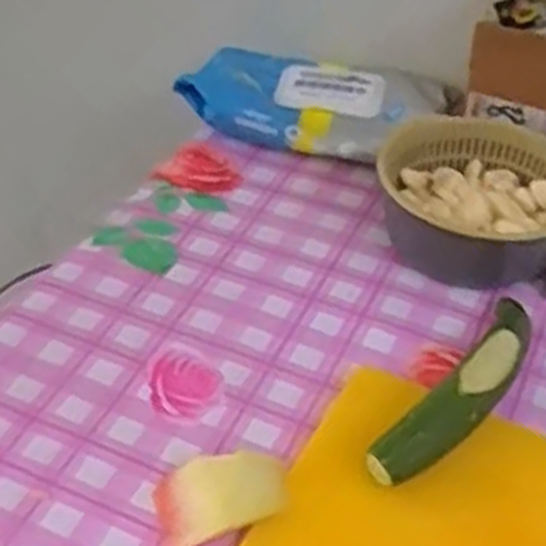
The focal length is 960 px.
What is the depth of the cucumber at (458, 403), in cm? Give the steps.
Edges: (528, 315), (379, 484)
Physical span ≈ 14.7 cm
Apparent span = √((528 - 379)² + (484 - 315)²) = 225 px
Distance = focal length × physical span / apparent span = 960 × 14.7 / 225 = 62.7 cm
